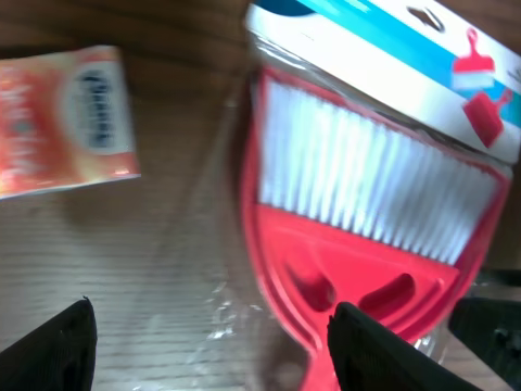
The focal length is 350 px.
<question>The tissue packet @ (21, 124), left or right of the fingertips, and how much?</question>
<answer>Left: 71 millimetres</answer>
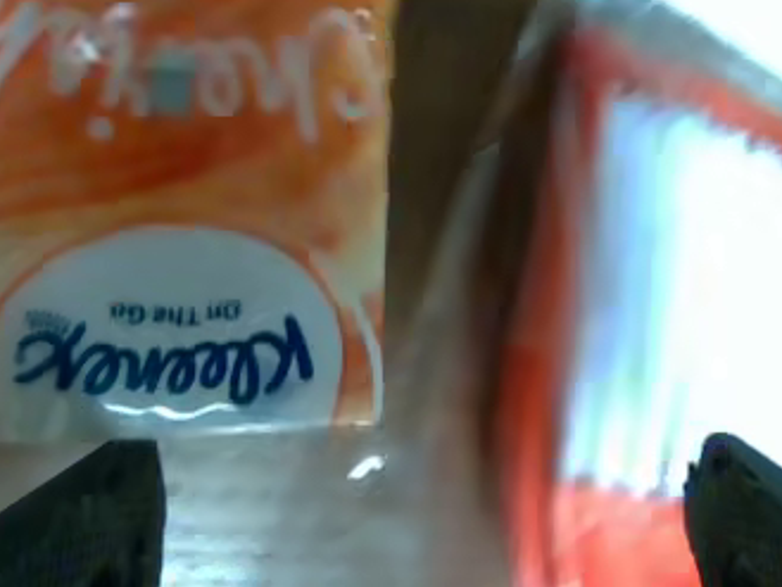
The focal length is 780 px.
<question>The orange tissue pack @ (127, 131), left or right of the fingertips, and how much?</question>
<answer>Left: 30 millimetres</answer>
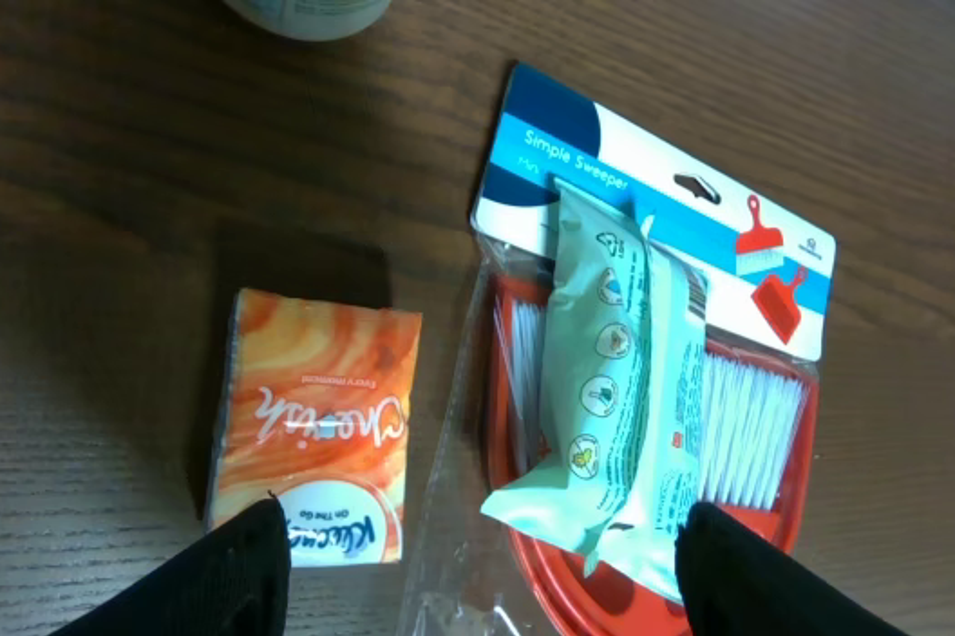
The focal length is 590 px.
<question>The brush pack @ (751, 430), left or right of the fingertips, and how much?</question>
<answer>Right: 117 millimetres</answer>
